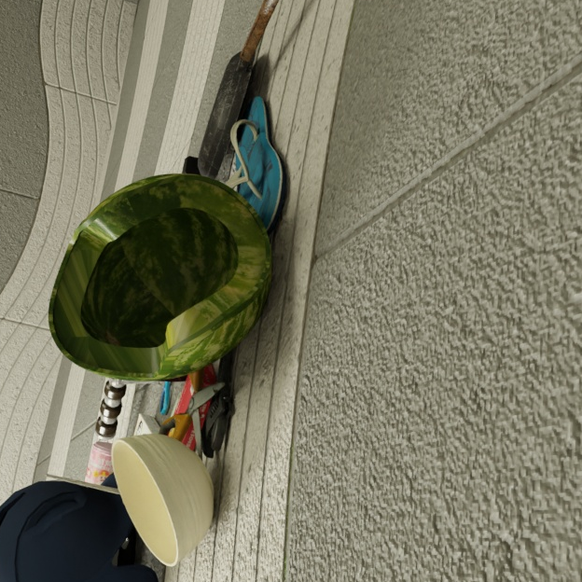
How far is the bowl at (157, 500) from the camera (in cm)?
96.1
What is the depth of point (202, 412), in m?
1.105
